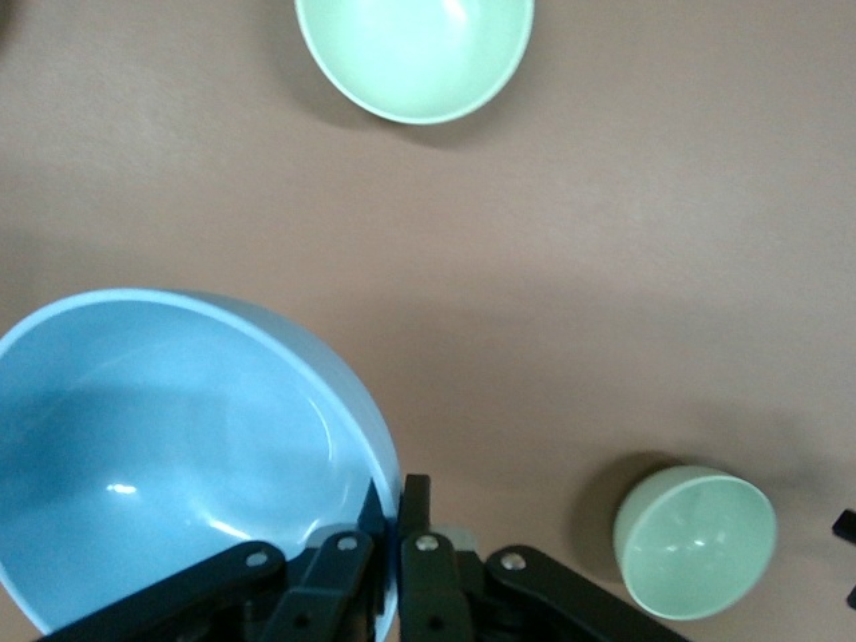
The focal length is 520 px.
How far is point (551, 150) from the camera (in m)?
0.37
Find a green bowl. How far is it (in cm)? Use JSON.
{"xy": [696, 538], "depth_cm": 45.9}
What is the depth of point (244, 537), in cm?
18.9
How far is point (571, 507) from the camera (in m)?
0.45
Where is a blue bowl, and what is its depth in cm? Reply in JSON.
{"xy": [161, 455], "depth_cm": 18.1}
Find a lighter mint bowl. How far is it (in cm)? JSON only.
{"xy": [413, 54], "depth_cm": 33.6}
